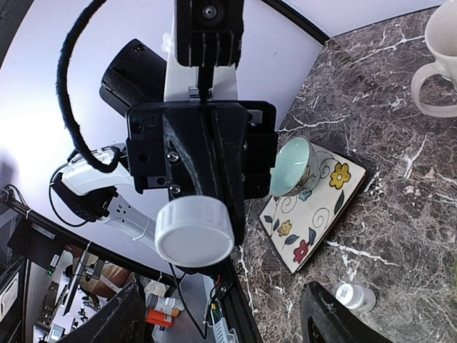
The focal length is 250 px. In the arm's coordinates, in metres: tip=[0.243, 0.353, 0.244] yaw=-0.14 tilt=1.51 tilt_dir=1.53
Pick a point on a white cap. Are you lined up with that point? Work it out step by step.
White cap: at (194, 232)
Going straight down, the gripper lands at: (416, 327)
Gap right in the picture: about 0.022 m, ignoring height (the point only appears left of the landing spot because of the viewpoint)
Gap up in the picture: about 0.006 m
Picture right, in the arm's axes = (cos(yaw), sin(yaw)) = (cos(-0.14), sin(-0.14)) = (0.990, -0.140)
Picture up, in the arm's axes = (-sin(yaw), cos(yaw)) = (0.140, 0.990)
Move = gap right * picture right + gap up * picture up = 0.022 * (0.990, -0.140) + 0.006 * (0.140, 0.990) = (0.023, 0.003) m
New position = tip + move = (0.243, 0.353) + (0.023, 0.003) = (0.266, 0.356) m
Length of the move = sqrt(0.023^2 + 0.003^2) = 0.023 m
Lined up (within 0.02 m)? 0.023 >= 0.02, so no
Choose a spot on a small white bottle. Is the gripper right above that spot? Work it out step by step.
Small white bottle: at (358, 298)
Going straight down, the gripper lands at: (416, 327)
Gap right in the picture: about -0.036 m
Gap up in the picture: about 0.056 m
Picture right, in the arm's axes = (cos(yaw), sin(yaw)) = (cos(-0.14), sin(-0.14)) = (0.990, -0.140)
Picture up, in the arm's axes = (-sin(yaw), cos(yaw)) = (0.140, 0.990)
Move = gap right * picture right + gap up * picture up = -0.036 * (0.990, -0.140) + 0.056 * (0.140, 0.990) = (-0.028, 0.060) m
New position = tip + move = (0.243, 0.353) + (-0.028, 0.060) = (0.215, 0.413) m
Length of the move = sqrt((-0.028)^2 + 0.060^2) = 0.066 m
Lined up (within 0.02 m)? 0.066 >= 0.02, so no
